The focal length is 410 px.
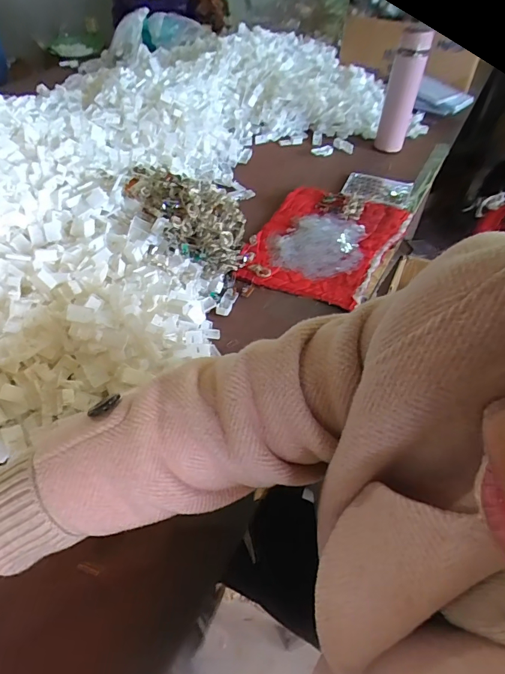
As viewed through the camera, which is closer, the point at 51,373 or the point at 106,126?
the point at 51,373

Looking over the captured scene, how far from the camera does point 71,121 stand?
2.396 ft

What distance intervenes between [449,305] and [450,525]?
10.2cm

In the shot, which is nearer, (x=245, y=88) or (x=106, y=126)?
(x=106, y=126)

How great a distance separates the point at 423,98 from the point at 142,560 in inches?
44.44

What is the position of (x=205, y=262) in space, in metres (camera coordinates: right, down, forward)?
(-0.069, -0.109, 0.603)

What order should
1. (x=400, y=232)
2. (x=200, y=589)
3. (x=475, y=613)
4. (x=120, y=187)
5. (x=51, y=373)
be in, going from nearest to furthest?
(x=475, y=613), (x=200, y=589), (x=51, y=373), (x=120, y=187), (x=400, y=232)

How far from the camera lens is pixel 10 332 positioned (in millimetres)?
436

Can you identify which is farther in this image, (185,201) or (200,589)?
(185,201)

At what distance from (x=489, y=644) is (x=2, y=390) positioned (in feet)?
1.478

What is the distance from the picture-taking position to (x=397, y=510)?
209 mm

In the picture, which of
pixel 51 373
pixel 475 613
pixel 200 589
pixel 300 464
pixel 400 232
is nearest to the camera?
pixel 475 613

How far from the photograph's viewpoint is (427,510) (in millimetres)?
196

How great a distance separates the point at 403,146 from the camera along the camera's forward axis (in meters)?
1.004

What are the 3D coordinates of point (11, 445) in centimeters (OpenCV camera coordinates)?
(-24.7, 11.1, 42.3)

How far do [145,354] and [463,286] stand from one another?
0.364 m

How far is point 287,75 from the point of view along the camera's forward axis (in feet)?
3.481

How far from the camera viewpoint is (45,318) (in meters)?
0.463

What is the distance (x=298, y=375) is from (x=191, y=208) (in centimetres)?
40.3

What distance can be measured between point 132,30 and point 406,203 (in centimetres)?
100.9

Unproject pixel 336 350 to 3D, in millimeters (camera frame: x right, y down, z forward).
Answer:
(53, 9, 261)

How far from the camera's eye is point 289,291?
635mm

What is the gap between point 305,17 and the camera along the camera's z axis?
3.925 ft
